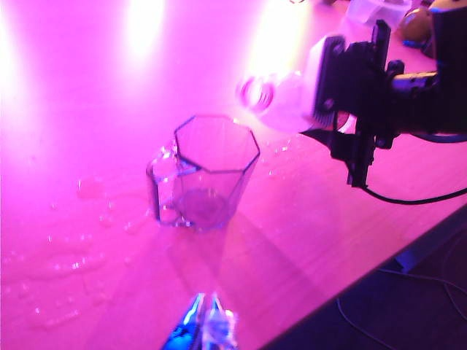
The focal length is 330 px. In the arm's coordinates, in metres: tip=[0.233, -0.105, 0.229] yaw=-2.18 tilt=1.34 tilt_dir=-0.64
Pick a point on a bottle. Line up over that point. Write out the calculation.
Bottle: pixel (281, 103)
Going straight down, the gripper lands: below the picture
Gap right in the picture ≈ 0.055 m
Gap up in the picture ≈ 0.232 m
Picture right, in the arm's axes = (cos(yaw), sin(yaw)) = (cos(-2.18), sin(-2.18)) = (-0.572, -0.820)
Picture up, in the arm's axes = (-sin(yaw), cos(yaw)) = (0.820, -0.572)
Move = gap right × picture right + gap up × picture up = 0.055 × (-0.572, -0.820) + 0.232 × (0.820, -0.572) = (0.159, -0.178) m
New position = tip + move = (0.233, -0.105) + (0.159, -0.178) = (0.392, -0.283) m
Distance to move = √(0.159² + (-0.178)²) = 0.239 m
Lined up before the move (within 0.02 m)? 0.239 ≥ 0.02, so no
